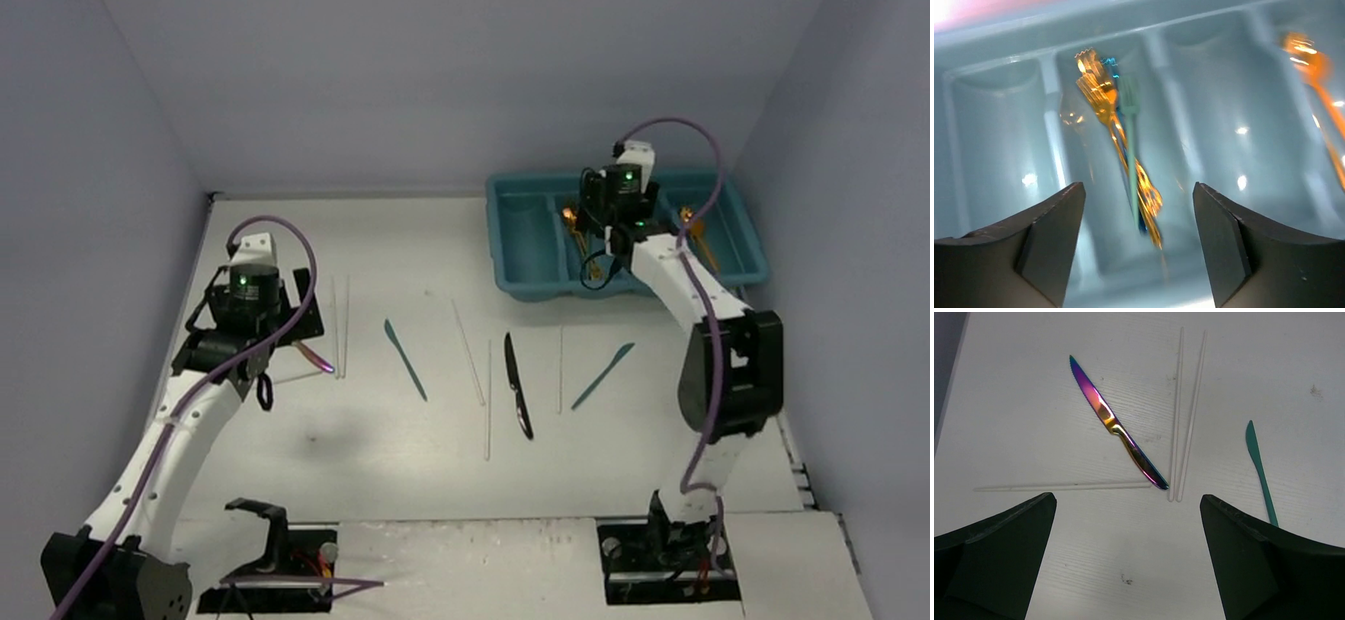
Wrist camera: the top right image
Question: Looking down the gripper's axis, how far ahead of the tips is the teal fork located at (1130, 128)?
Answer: 142 millimeters.

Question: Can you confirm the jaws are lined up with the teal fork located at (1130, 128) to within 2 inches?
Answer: No.

